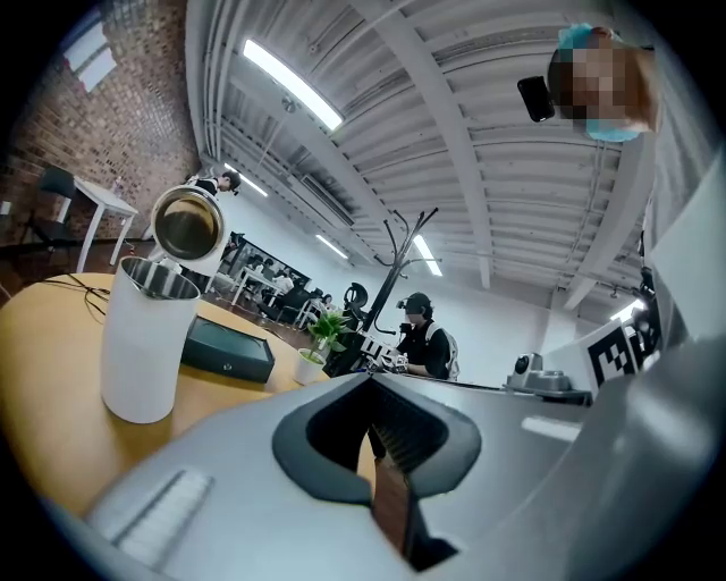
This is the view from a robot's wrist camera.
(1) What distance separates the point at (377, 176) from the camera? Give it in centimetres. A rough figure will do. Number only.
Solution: 235
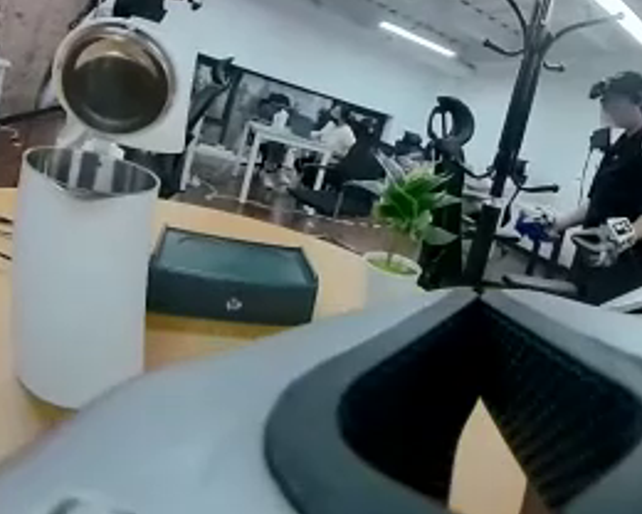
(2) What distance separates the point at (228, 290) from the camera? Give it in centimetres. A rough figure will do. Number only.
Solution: 59
